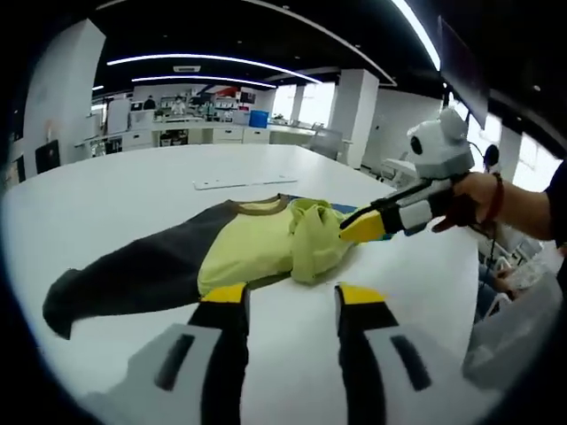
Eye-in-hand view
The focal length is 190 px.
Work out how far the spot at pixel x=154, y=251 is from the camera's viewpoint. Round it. The camera is 0.17m from the spot at pixel x=154, y=251.
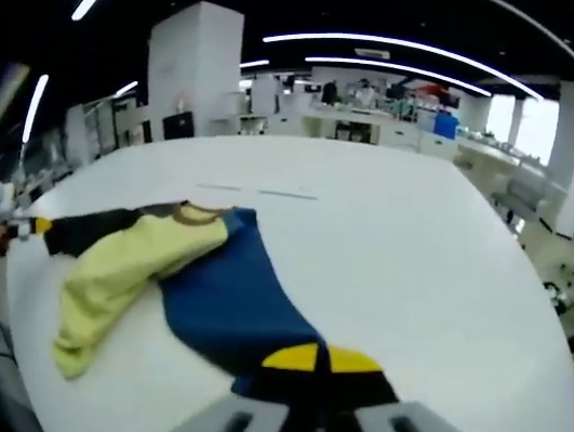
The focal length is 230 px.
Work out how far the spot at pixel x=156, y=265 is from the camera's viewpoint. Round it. The camera is 0.23m from the spot at pixel x=156, y=265.
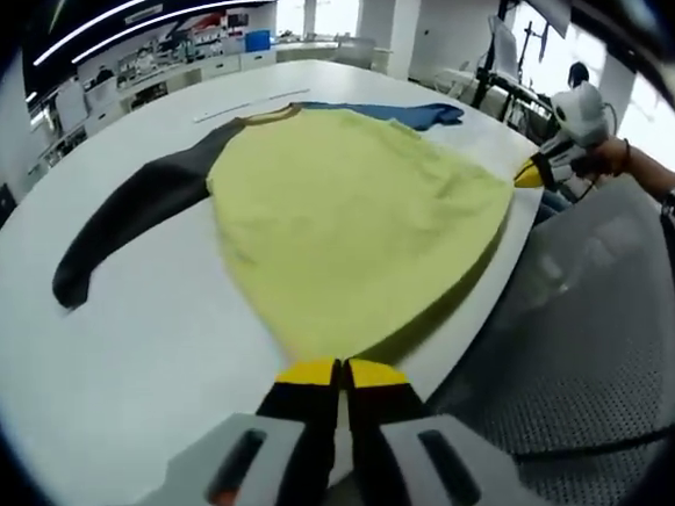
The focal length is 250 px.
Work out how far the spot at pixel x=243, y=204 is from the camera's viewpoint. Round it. The camera is 0.23m from the spot at pixel x=243, y=204.
